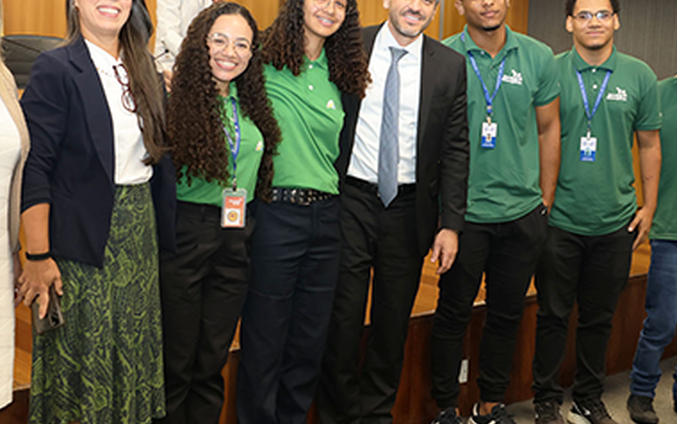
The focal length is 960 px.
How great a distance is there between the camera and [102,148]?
93.7 inches

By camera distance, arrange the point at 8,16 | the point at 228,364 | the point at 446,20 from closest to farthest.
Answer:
the point at 228,364 → the point at 8,16 → the point at 446,20

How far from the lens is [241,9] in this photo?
2638mm

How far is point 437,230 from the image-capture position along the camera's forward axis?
10.4 ft

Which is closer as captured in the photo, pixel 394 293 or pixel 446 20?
pixel 394 293

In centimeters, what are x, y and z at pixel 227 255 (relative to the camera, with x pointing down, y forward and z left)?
(12, 268, 31)

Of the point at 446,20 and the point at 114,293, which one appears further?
the point at 446,20

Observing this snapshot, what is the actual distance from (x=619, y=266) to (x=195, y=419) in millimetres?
1664

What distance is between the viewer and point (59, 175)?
2400 mm

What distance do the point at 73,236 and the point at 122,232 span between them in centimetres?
12

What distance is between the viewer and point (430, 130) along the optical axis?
3008 mm

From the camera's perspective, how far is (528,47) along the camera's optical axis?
3.26 meters

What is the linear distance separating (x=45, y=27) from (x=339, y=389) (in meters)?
5.70

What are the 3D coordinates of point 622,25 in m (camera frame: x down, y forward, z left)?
(-2.08, 10.48, -3.17)

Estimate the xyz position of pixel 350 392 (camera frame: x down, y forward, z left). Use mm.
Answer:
(594, 3161, -40)

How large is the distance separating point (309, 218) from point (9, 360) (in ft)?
2.92

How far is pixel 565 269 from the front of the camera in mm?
3503

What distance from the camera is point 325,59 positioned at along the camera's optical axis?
288 centimetres

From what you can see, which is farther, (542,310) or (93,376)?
(542,310)

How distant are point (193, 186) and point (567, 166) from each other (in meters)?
1.49

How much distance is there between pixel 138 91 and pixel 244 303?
2.43ft

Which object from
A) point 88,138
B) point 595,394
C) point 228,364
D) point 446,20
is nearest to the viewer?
point 88,138

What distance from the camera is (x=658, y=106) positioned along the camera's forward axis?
3484 mm
